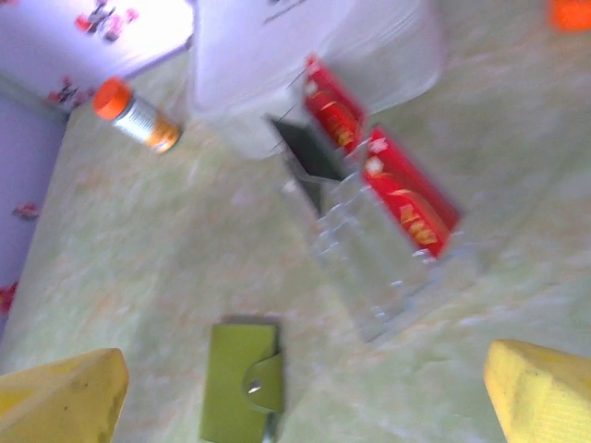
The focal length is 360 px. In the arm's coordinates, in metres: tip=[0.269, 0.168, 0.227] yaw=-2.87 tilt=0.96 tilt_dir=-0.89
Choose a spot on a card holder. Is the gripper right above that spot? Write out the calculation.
Card holder: at (243, 381)
Where the gripper would land: (451, 371)
Error right in the picture: about -0.175 m
Error up in the picture: about -0.003 m
Picture right, in the arm's axes = (cos(yaw), sin(yaw)) = (cos(-2.87), sin(-2.87)) = (-0.963, -0.268)
Picture up, in the arm's axes = (-sin(yaw), cos(yaw)) = (0.268, -0.963)
Move = error right * picture right + error up * picture up = -0.175 * (-0.963, -0.268) + (-0.003) * (0.268, -0.963) = (0.168, 0.050) m
Target = tip + move = (0.269, 0.168) + (0.168, 0.050) = (0.437, 0.218) m
Distance to move = sqrt(0.168^2 + 0.050^2) = 0.175 m
Lined up (within 0.02 m)? 0.175 >= 0.02, so no
